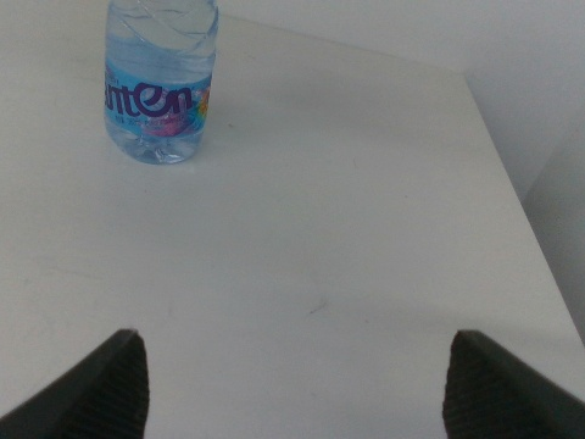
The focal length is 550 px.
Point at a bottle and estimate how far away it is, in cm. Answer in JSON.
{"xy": [170, 60], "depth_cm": 32.8}
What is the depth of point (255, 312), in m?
0.295
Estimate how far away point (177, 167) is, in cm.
37.2
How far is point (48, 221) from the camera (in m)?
0.309
